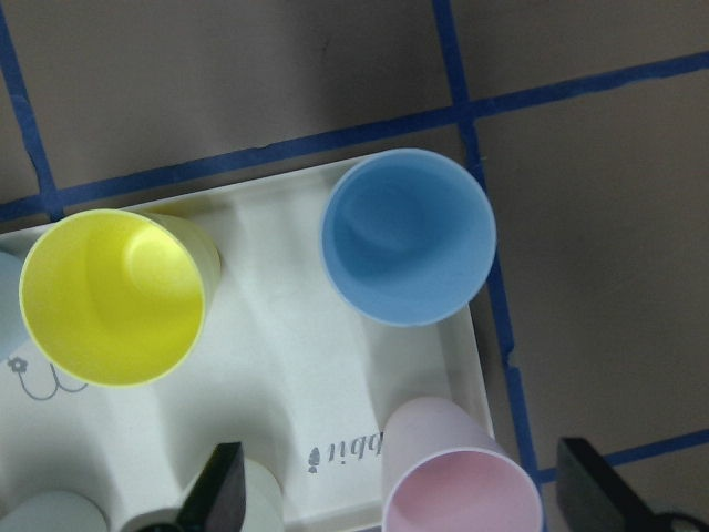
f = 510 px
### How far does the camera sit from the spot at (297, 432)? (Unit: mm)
I'd estimate 318 mm.

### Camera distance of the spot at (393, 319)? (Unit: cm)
It's 22.7 cm away.

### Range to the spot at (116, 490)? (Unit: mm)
The spot at (116, 490) sits about 314 mm away.

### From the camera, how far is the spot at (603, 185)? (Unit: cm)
Its depth is about 30.9 cm.

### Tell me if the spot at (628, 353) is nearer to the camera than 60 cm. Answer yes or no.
Yes.

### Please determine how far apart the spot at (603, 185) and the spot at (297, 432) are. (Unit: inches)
Close to 9.4 in.

